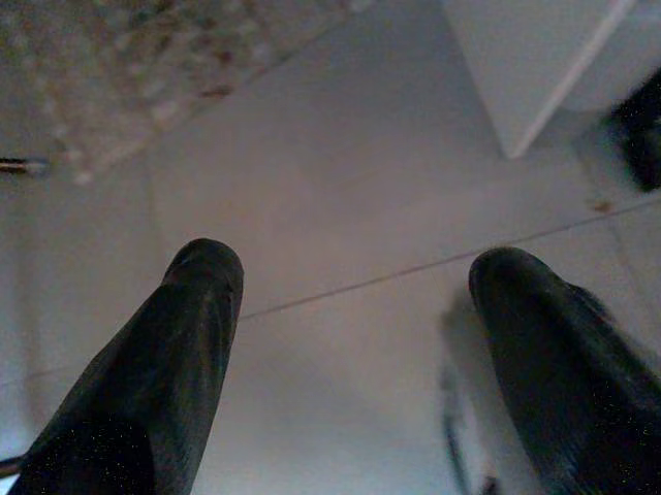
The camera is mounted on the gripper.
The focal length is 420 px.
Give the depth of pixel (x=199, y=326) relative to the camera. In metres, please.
Its depth is about 0.070 m.
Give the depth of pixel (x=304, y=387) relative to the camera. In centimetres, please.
The depth is 51.5 cm.
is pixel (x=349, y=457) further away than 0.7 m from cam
no
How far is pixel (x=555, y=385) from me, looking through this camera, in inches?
About 2.6 in.
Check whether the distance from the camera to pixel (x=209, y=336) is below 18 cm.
yes
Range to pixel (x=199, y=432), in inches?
Close to 2.9 in.
